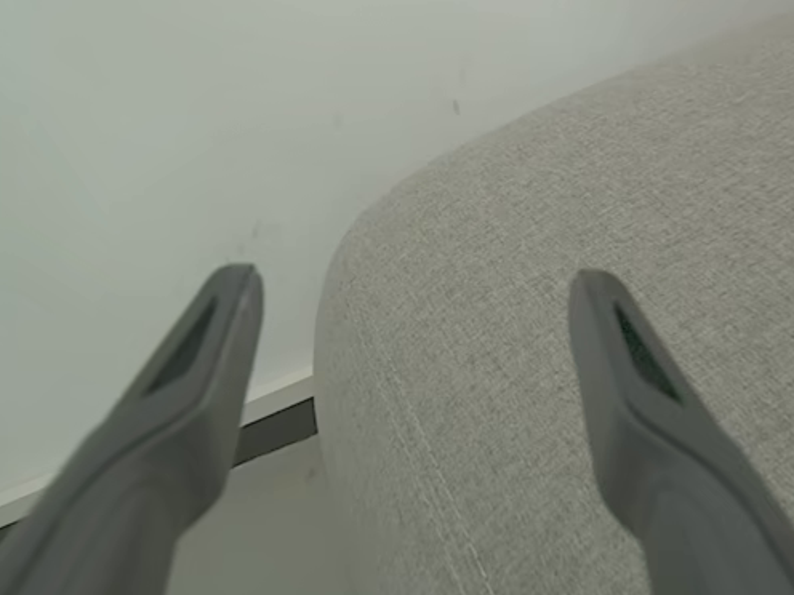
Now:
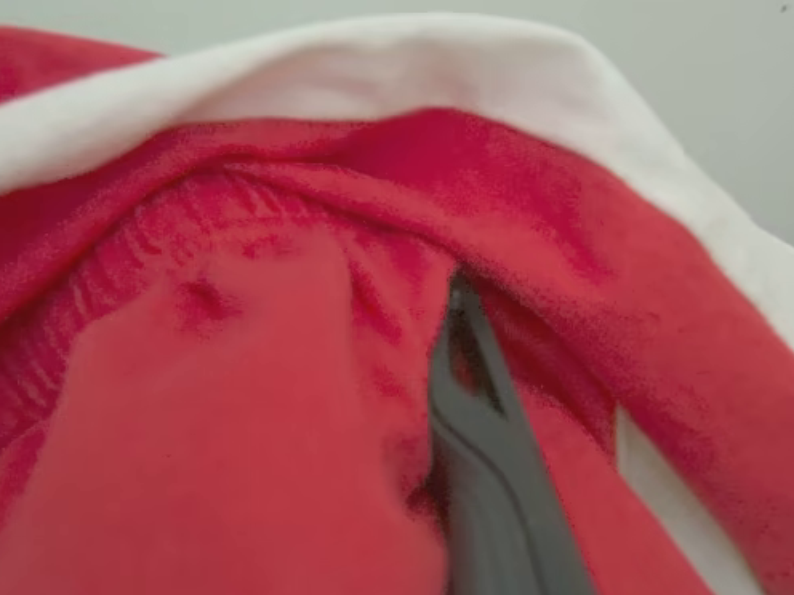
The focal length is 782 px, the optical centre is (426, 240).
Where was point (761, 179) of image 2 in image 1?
out of view
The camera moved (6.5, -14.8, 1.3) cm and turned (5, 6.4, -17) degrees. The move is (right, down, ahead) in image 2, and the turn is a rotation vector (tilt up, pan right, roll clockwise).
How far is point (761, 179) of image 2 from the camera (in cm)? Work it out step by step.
Same point in image 1: out of view, so can't triangulate
Depth: about 63.3 cm
